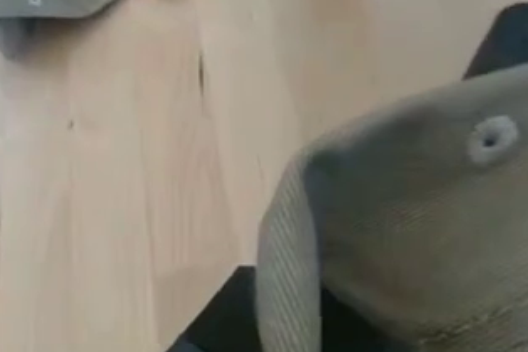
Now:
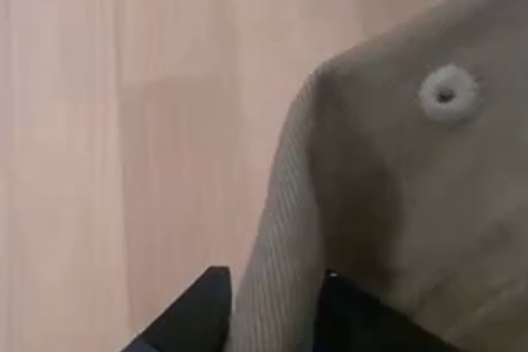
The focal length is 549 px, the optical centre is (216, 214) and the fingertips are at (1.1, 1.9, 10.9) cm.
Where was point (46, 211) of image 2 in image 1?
out of view
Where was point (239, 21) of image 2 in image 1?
[237, 225]
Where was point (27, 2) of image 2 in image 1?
[83, 218]
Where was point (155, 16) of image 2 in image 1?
[177, 224]
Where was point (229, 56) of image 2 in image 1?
[232, 250]
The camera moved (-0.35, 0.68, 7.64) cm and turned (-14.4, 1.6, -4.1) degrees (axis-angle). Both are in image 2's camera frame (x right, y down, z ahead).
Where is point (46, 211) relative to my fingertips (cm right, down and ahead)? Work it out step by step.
Same point in image 1: out of view, so can't triangulate
Depth by eye: about 20.9 cm
Right of the camera = (x - centre x) * depth / focal length = (46 - 216) * 20.9 / 549 = -6.5 cm
Down from the camera = (y - centre y) * depth / focal length = (211 - 214) * 20.9 / 549 = -0.1 cm
From the fingertips = (right, down, depth) - fingertips = (-6.5, -0.1, 20.9) - (1.1, 1.9, 10.9) = (-7.6, -2.0, 10.0) cm
Is that point where the fingertips would close? no
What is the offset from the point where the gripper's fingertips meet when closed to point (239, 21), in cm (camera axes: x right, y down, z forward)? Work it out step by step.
Same point in image 1: (237, 225)
Lens distortion: small
With the camera's turn undone = (237, 225) rotated by (14.4, -1.6, 4.1) degrees = (226, 86)
Disparity in y = 86 - 21 = 65 px
Pixels from centre = 86 - 214 = -128 px
Depth = (focal length * move down - pixels from centre * move ahead) / disparity = (549 * 0.68 - (-128) * 7.64) / 65 = (373.32 - (-977.92)) / 65 = 1351.24 / 65 = 20.8 cm
Right of the camera = (x - centre x) * depth / focal length = (239 - 216) * 20.8 / 549 = 0.9 cm
Down from the camera = (y - centre y) * depth / focal length = (21 - 214) * 20.8 / 549 = -7.3 cm
From the fingertips = (right, down, depth) - fingertips = (0.9, -7.3, 20.8) - (1.1, 1.9, 10.9) = (-0.2, -9.2, 9.9) cm
Is that point where the fingertips would close? no
